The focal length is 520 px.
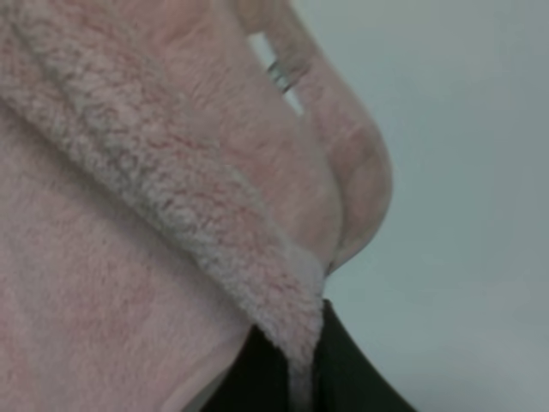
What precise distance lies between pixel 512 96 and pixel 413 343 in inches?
4.31

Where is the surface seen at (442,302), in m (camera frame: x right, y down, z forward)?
(0.070, 0.040, 0.222)

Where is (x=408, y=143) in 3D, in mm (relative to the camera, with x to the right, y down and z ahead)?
(53, -26, 210)

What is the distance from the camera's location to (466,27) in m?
0.21

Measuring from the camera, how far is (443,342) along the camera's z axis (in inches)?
8.82

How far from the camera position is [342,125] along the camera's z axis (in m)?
0.20

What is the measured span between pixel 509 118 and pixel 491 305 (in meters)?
0.08

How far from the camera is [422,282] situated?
21.9cm

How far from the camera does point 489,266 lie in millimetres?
223

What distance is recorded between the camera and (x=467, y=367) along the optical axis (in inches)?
8.96

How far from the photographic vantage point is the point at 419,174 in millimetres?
212

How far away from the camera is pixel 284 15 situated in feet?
0.64

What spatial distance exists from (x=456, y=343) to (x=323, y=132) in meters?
0.11

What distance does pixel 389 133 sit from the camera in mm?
207

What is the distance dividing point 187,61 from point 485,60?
0.387ft

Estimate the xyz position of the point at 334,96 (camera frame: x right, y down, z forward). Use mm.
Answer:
(22, -43, 200)

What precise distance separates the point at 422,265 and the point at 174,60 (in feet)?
0.42

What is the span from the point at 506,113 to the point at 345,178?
7.3 cm
